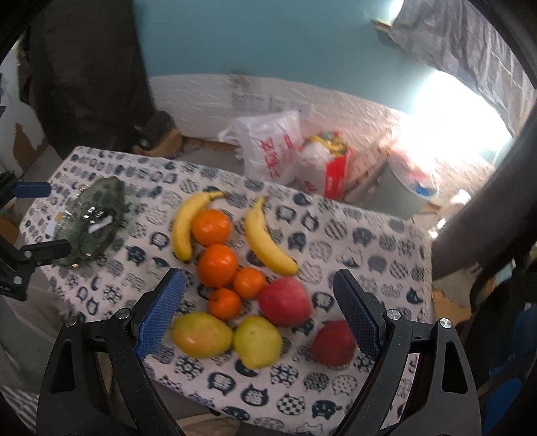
> Give me the depth of the large red apple near (284, 302). (Unit: inches) Tell me briefly.
9.7 inches or so.
> Is the big orange near (217, 265) small enough across to fit a 2.9 inches opening? Answer yes or no.
Yes.
> What is the distance between the camera and the big orange near (217, 265) in inches? Answer in a sentence.
The camera is 11.1 inches from the big orange near (217, 265).
> Please give distance of the large red apple near (284, 302) from the big orange near (217, 265). (Unit: inches) Tell me briefly.
Approximately 4.1 inches.
